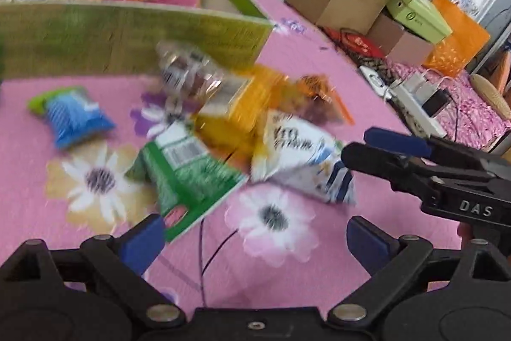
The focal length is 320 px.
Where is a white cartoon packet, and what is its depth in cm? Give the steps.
Location: (300, 152)
Opposite edges: (257, 144), (349, 170)
Span in the image = √((349 − 257)² + (170 − 144)²) = 96 px
Physical span ≈ 7.5 cm
Distance = focal length × physical span / span in the image = 320 × 7.5 / 96 = 25.0 cm
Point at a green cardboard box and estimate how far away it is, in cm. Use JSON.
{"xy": [113, 41], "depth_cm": 21.9}
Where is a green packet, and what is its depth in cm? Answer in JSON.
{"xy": [185, 177], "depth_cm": 17.3}
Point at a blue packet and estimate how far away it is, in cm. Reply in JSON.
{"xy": [77, 118], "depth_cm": 17.2}
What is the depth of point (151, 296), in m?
0.064
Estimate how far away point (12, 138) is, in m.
0.166
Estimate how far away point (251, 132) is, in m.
0.235
